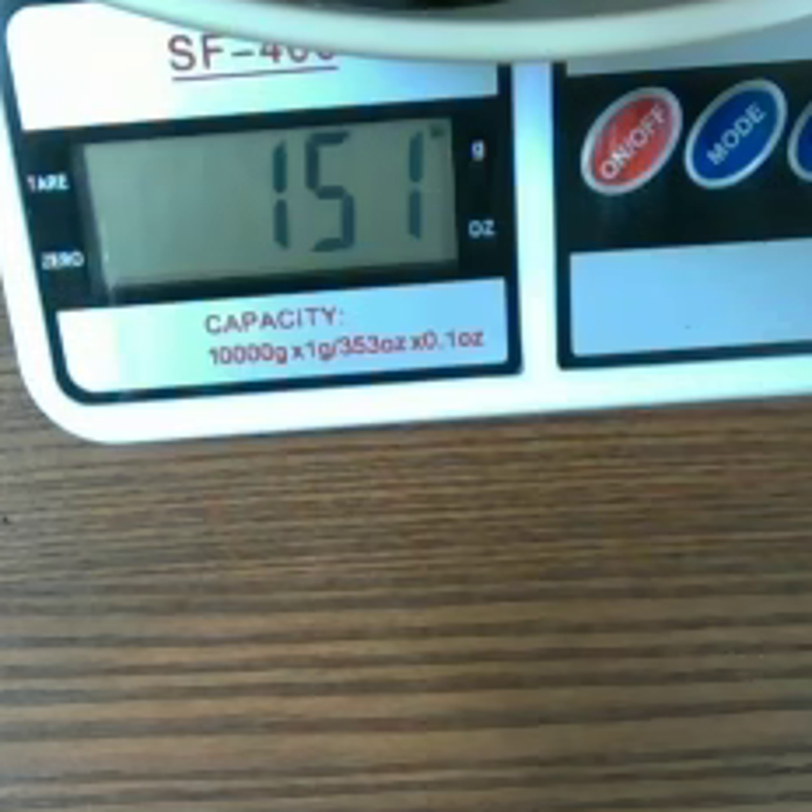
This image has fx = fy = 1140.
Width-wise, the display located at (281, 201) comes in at 0.8 inches.
